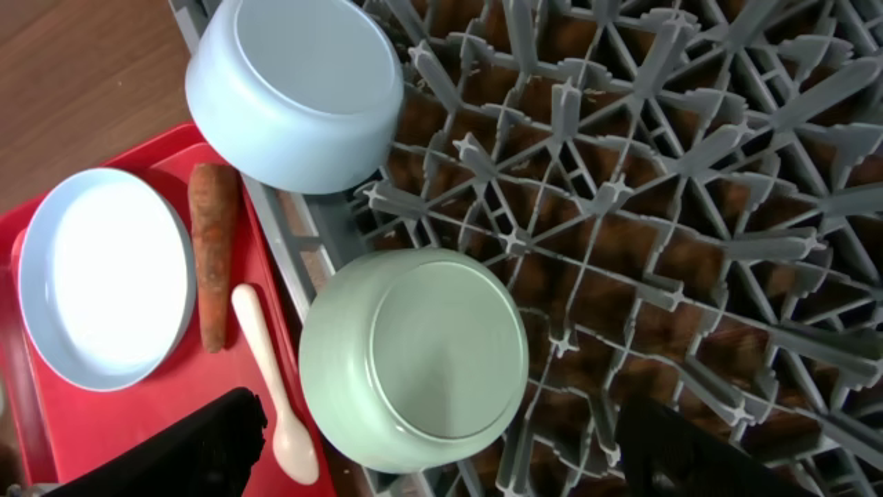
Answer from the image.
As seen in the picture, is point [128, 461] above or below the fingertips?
Point [128, 461] appears below the fingertips in the picture.
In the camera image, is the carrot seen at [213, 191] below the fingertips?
No.
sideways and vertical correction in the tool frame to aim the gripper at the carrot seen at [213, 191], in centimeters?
Go 16.3 cm to the left and 2.5 cm down.
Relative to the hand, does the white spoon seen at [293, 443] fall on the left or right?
Confirmed: left.
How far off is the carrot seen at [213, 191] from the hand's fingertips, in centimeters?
Around 28.8 cm, I'd say.
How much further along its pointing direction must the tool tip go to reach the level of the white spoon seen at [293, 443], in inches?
Around 6.5 in to go.
